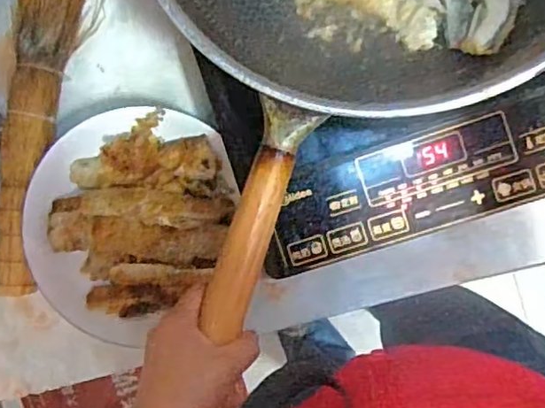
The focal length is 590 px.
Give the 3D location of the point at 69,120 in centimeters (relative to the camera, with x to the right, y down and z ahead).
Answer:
(-17.8, -7.3, 49.9)

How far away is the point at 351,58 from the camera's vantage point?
1.397ft

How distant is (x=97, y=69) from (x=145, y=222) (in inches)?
5.88

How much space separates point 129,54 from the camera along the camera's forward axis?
1.658 feet

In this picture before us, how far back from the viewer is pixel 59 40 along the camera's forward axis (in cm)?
46.6

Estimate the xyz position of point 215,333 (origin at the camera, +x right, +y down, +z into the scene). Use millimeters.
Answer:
(-38, 84, 378)

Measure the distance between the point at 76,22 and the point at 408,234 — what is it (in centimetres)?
32.0

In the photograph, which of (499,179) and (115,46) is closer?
(499,179)

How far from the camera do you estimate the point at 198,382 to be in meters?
0.364

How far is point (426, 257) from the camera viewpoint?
0.511 m

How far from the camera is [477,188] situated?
0.448 meters

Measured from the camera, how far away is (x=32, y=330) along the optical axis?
520mm

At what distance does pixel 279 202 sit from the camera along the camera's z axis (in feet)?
1.304

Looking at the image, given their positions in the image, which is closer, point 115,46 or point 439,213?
point 439,213

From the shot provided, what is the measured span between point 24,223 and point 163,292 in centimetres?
12.7

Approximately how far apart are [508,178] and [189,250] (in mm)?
242

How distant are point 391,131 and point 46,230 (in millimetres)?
282

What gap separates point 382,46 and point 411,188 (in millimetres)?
105

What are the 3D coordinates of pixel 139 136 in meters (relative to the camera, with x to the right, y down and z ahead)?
(-0.109, -0.054, 0.468)

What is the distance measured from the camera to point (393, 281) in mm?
513
